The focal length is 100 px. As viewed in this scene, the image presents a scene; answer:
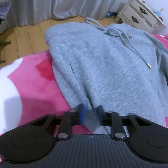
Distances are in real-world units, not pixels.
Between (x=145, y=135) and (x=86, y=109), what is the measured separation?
0.093 meters

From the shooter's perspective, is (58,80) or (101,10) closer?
(58,80)

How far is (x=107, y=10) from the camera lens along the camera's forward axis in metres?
0.865

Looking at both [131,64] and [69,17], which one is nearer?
[131,64]

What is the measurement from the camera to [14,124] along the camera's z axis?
0.359 ft

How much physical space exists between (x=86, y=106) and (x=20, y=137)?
100 millimetres

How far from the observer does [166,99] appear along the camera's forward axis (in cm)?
22.9

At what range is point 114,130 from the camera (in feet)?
0.207

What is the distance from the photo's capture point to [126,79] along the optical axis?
0.160m

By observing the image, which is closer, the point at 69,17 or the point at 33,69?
the point at 33,69

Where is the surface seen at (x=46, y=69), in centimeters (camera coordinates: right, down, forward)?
(-6.4, -2.5, 15.7)

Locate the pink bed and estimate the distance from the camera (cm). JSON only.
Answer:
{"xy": [30, 82], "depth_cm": 14.0}

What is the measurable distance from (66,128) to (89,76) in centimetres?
9.2

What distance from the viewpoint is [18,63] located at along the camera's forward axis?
0.147 metres

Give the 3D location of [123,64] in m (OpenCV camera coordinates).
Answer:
(0.073, -0.037, 0.168)

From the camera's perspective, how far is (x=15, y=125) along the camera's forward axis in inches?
4.34

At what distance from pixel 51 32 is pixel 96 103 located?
0.149 metres

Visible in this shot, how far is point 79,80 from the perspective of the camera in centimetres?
14.7

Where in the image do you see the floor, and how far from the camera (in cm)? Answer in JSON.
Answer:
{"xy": [26, 39], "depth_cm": 63.2}
